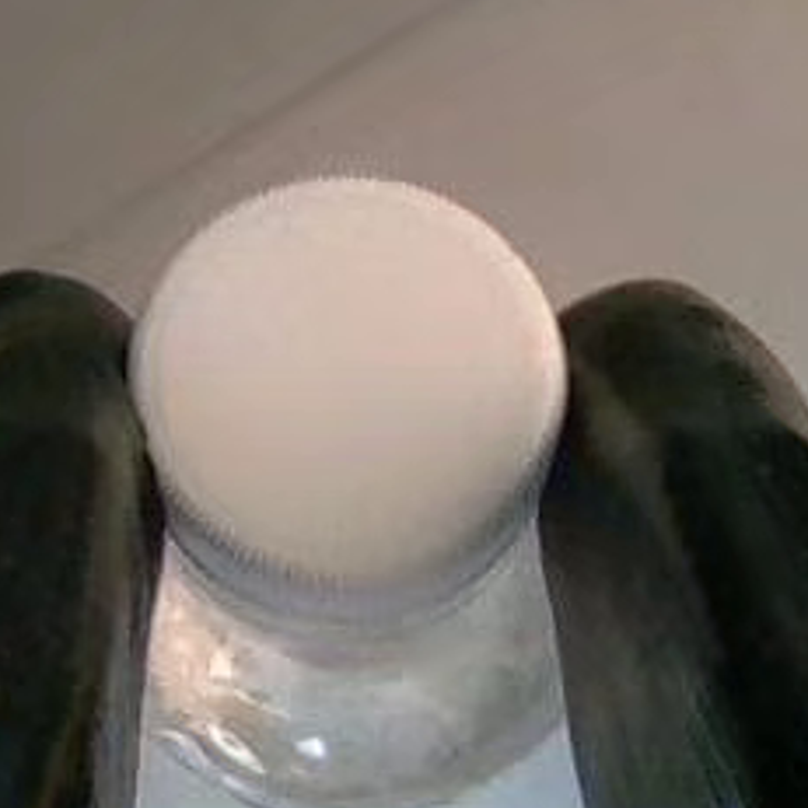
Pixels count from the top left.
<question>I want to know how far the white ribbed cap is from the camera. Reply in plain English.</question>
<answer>That's 8.9 centimeters.</answer>
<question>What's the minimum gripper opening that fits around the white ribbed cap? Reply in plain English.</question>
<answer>Close to 2.6 centimeters.</answer>
